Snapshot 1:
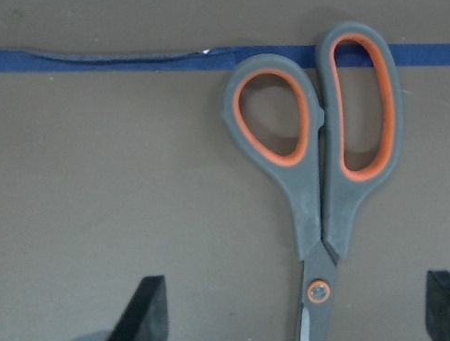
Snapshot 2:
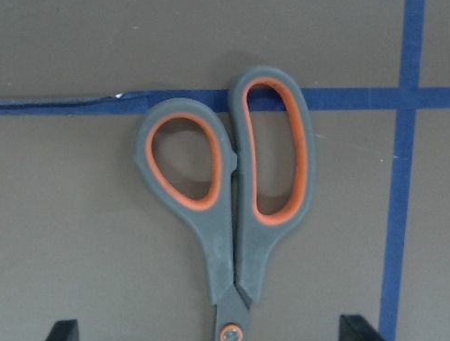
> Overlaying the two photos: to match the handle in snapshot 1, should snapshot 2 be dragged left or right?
right
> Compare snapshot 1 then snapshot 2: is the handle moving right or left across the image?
left
